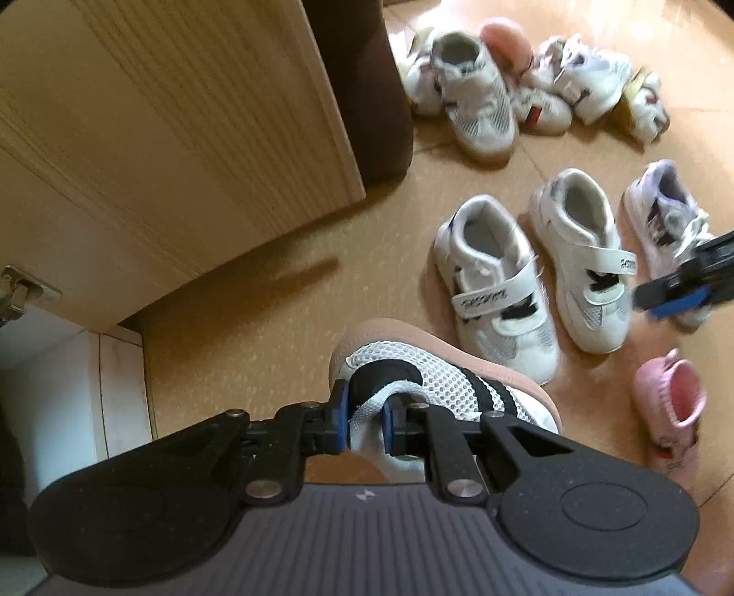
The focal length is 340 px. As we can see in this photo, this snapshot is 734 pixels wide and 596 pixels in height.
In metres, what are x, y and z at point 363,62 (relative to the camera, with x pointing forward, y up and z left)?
(0.208, 0.181, 0.000)

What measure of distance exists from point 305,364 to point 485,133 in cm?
29.1

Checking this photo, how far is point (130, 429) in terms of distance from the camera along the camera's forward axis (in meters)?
0.274

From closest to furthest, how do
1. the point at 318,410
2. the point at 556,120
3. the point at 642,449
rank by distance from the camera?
1. the point at 318,410
2. the point at 642,449
3. the point at 556,120

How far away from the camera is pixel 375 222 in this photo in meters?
0.337

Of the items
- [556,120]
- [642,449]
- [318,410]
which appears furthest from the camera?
[556,120]

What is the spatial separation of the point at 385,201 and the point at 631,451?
34.9cm

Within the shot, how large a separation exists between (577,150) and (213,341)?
46.9 cm

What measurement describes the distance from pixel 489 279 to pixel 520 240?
1.79 inches

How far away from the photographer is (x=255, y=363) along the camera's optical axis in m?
0.313

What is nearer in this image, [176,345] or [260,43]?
[260,43]

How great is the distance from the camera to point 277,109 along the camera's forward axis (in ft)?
0.525

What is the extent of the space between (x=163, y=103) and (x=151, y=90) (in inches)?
0.42

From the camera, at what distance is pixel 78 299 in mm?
215

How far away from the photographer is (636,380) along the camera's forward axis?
0.231 meters

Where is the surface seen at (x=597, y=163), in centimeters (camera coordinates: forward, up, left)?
(31.5, 17.1, -27.9)

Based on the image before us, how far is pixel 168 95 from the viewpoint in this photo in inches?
4.82

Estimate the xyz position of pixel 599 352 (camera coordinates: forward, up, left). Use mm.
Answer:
(232, -37, -193)

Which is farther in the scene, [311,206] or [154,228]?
[311,206]

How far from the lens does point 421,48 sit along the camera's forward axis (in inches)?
13.17

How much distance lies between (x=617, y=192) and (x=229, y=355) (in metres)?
0.461

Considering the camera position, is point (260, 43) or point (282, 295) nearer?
point (260, 43)

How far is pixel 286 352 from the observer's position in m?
0.311
